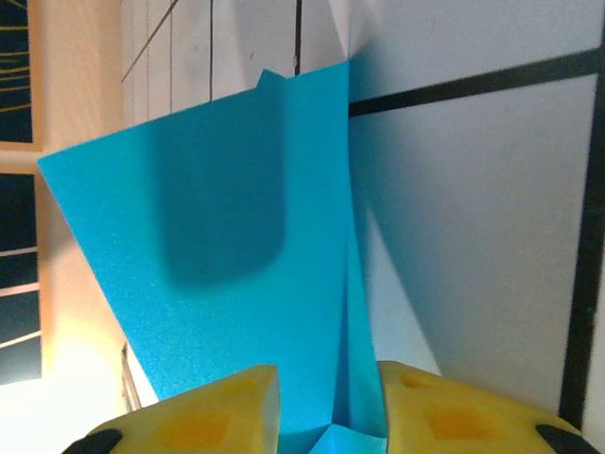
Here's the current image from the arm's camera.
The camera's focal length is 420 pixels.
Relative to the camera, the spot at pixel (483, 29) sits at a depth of 0.08 meters.
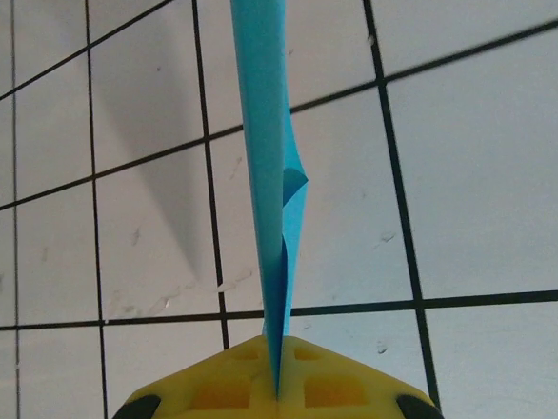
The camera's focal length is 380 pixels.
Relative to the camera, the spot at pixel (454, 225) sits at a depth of 0.15 meters.
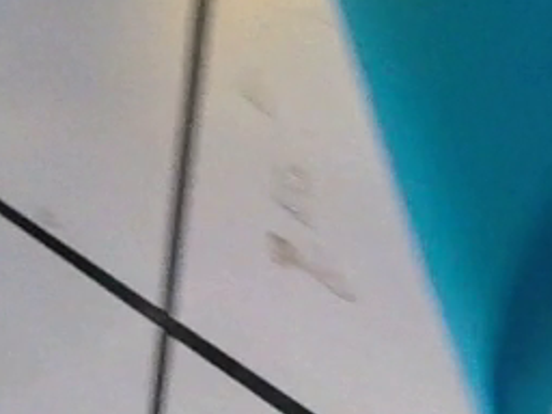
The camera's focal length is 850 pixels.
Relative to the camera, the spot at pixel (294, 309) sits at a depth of 0.14 meters.
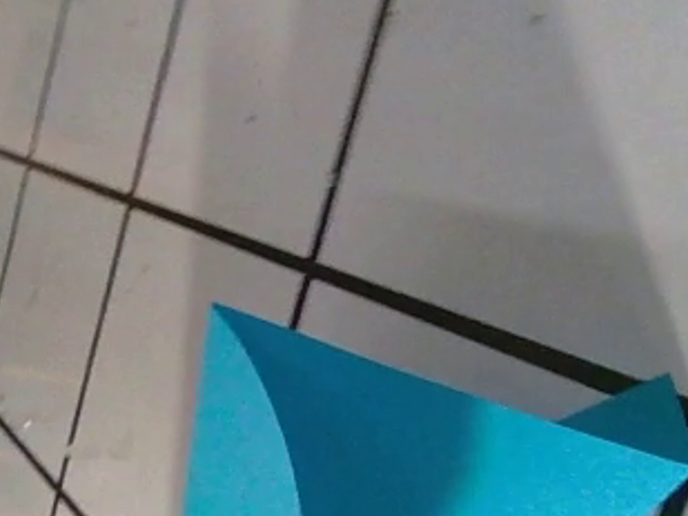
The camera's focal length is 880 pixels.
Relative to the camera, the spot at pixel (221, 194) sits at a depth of 0.24 meters.
